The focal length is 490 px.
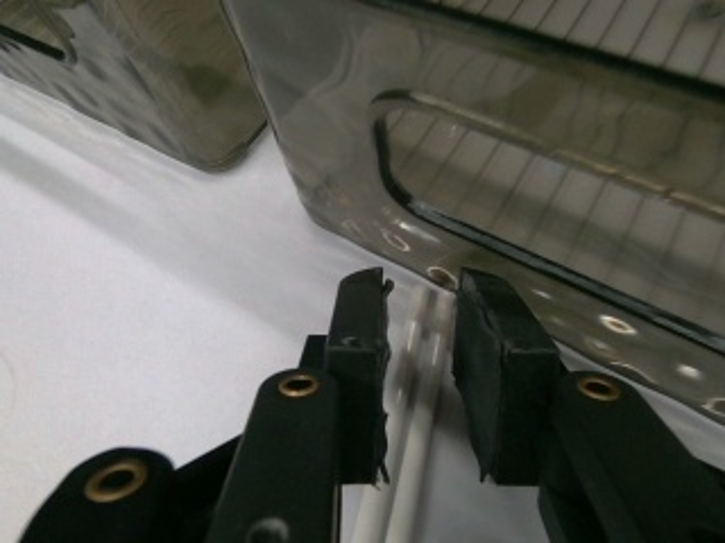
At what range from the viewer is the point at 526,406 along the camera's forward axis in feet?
0.230

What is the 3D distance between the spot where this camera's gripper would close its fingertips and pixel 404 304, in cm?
0.4

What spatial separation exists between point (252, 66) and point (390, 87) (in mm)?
32

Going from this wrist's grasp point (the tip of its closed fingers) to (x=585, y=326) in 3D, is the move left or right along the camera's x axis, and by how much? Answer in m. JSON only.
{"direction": "right", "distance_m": 0.035}

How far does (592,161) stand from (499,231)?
2.9 centimetres

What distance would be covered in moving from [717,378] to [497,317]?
46 mm

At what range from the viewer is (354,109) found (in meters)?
0.083

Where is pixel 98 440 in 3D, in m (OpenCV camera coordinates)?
(-0.063, 0.041, 0.118)

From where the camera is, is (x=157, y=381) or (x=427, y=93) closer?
(x=427, y=93)

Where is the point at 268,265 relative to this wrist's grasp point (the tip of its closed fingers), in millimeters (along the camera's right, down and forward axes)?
(-36, -10, 21)

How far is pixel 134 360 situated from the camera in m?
0.126

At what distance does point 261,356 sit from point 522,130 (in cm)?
8.3

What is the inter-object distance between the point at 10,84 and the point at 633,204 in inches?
8.31

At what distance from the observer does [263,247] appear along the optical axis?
136 mm

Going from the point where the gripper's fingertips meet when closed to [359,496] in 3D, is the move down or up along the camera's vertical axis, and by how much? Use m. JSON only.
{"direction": "down", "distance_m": 0.033}

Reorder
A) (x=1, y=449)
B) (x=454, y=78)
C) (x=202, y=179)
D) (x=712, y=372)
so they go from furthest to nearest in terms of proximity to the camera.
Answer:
(x=202, y=179)
(x=1, y=449)
(x=712, y=372)
(x=454, y=78)

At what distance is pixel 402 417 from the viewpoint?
0.096 metres

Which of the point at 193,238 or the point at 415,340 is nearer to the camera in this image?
the point at 415,340

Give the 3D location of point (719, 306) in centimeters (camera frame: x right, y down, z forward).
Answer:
(5.5, 0.5, 7.4)

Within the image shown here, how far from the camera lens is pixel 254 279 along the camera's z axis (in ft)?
0.433

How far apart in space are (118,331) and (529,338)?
0.107m

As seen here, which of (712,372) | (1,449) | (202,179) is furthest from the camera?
(202,179)

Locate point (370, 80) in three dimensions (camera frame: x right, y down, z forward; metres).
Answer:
(0.001, -0.029, 0.075)

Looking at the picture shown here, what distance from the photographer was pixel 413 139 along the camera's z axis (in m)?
0.082

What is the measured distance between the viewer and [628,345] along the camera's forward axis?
95 millimetres

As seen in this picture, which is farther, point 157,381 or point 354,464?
point 157,381

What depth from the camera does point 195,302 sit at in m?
0.131
